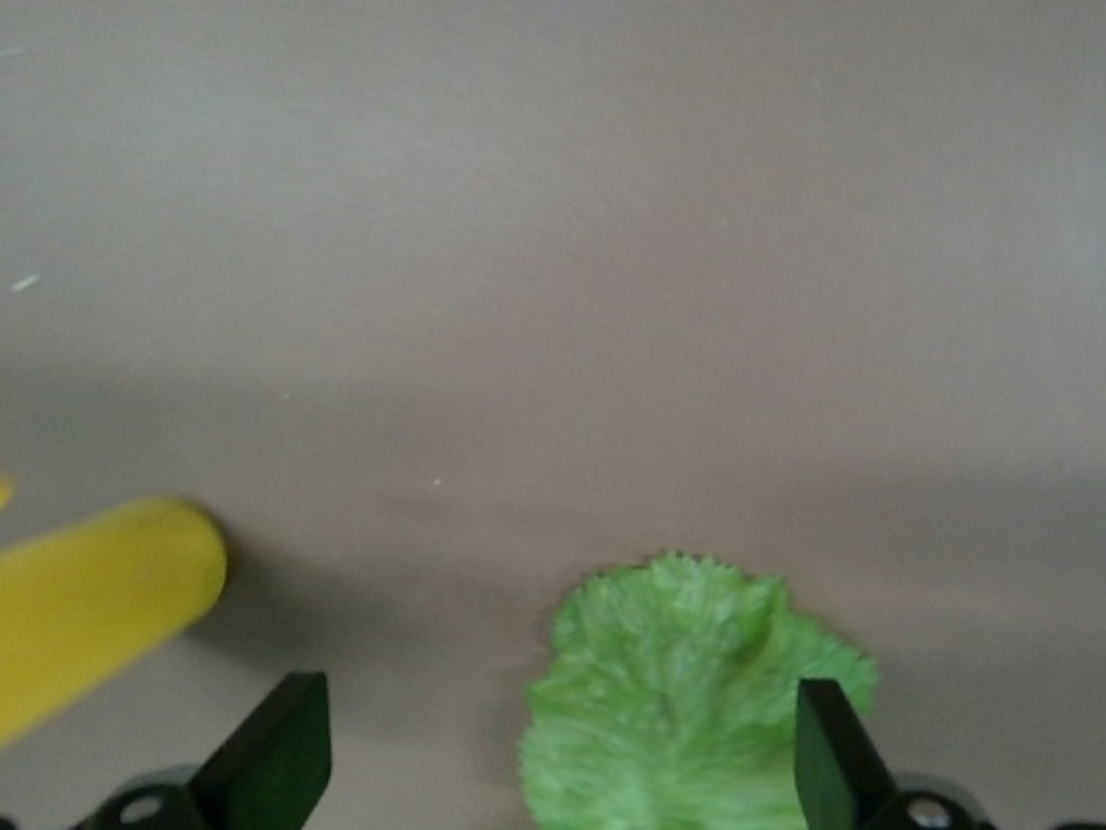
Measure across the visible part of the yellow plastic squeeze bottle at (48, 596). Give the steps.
Actual size ≈ 4.6 cm
Edge pixels: (16, 545), (103, 682)
Size in the image = √((103 − 16)² + (682 − 545)²) = 162 px
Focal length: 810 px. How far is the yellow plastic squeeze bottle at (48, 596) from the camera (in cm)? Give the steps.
Distance from the camera = focal length × actual size / size in the image = 810 × 4.6 / 162 = 23.0 cm
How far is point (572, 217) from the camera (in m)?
0.260
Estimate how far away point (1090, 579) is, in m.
0.261
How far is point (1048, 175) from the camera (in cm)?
24.7
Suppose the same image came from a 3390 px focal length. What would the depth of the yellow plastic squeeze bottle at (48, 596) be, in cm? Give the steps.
Distance from the camera = focal length × actual size / size in the image = 3390 × 4.6 / 162 = 96.3 cm
